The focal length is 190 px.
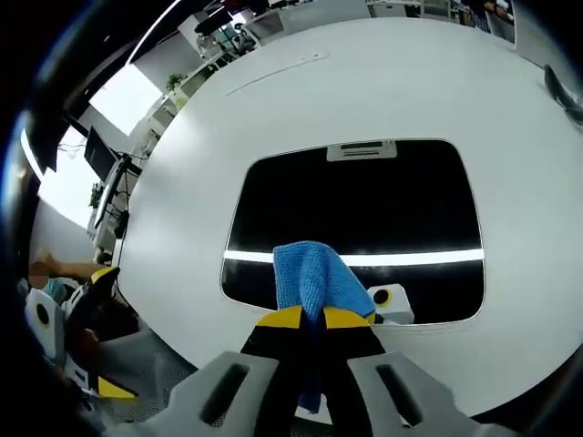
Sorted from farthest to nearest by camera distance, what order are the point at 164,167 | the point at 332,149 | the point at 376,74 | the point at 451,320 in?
1. the point at 164,167
2. the point at 376,74
3. the point at 332,149
4. the point at 451,320

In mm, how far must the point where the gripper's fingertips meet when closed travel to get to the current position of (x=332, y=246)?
42

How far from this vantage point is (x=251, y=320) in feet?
0.49

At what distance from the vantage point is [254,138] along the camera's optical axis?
24.8 centimetres

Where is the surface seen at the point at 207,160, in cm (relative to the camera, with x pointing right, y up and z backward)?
(-15.6, 10.2, -28.0)

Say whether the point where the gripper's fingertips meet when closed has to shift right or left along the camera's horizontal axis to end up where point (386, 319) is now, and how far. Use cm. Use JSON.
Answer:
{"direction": "right", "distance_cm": 4.7}

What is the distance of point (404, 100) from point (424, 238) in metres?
0.18

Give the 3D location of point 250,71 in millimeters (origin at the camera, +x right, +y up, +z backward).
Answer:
(-155, 458, -435)

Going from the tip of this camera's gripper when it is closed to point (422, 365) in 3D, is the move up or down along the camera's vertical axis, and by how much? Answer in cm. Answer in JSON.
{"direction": "down", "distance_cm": 4.8}

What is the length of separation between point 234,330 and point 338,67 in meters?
0.42

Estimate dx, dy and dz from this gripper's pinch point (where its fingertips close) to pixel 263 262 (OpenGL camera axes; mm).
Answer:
(-44, 20, -35)

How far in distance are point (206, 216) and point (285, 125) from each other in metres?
0.16

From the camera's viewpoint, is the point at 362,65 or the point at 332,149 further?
the point at 362,65

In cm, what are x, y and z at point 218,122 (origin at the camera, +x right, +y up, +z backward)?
(-17.1, 20.6, -33.1)

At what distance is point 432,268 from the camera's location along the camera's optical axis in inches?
4.24

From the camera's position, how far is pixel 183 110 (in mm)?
688

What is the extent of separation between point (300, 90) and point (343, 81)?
74 millimetres

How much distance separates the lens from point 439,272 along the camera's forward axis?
0.10 m

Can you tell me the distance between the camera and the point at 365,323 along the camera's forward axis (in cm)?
8.2

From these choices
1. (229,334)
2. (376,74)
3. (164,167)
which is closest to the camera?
(229,334)

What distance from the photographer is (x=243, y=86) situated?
379 mm

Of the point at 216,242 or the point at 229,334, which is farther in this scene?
the point at 216,242

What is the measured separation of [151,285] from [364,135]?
0.37 meters

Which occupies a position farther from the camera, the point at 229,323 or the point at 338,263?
the point at 229,323

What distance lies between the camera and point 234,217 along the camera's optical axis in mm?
198

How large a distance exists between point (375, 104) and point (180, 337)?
1.238 feet

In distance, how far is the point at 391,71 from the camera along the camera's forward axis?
0.693 ft
